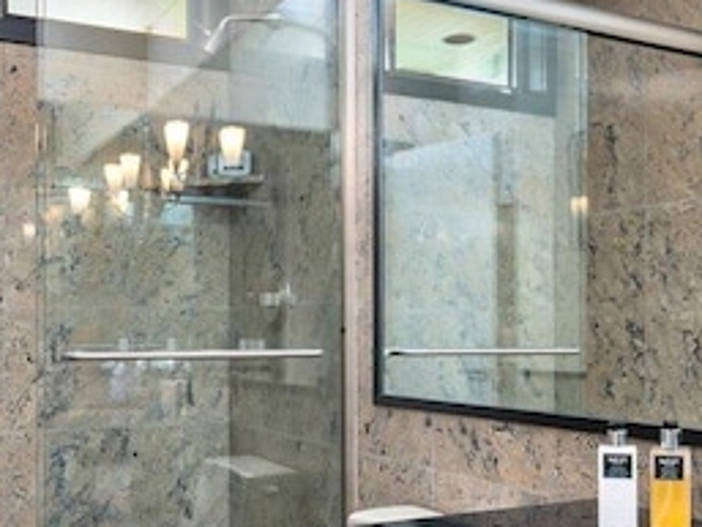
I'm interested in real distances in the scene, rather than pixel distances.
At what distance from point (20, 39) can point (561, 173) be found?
2.06 metres

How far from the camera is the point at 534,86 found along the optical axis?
2.07 meters

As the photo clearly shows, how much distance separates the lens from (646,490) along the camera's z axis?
61.9 inches

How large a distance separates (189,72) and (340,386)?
924 millimetres

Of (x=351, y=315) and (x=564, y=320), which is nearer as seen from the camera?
(x=564, y=320)

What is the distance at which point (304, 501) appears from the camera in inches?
103

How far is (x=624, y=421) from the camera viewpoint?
163 centimetres

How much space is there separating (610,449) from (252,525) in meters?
1.45

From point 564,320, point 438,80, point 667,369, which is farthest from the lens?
point 438,80

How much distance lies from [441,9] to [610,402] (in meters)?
1.12

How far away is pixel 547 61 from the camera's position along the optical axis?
2.01 meters

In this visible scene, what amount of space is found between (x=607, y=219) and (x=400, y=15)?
950mm

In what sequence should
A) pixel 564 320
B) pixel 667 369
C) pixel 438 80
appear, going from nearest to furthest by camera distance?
pixel 667 369
pixel 564 320
pixel 438 80

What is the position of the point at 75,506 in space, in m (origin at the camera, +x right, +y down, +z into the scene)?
(-0.72, 0.64, 2.46)

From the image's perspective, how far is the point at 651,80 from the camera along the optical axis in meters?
1.68

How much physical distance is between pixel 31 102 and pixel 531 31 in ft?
6.20

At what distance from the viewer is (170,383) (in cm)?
250

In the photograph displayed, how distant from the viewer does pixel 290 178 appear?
2.62 meters

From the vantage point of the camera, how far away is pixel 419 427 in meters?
2.29

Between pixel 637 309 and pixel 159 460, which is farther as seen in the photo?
pixel 159 460

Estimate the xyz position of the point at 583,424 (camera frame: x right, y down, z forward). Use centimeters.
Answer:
(42, 29, 171)

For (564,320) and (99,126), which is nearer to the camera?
(564,320)

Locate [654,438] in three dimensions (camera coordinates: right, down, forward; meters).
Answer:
(0.50, 0.29, 1.55)
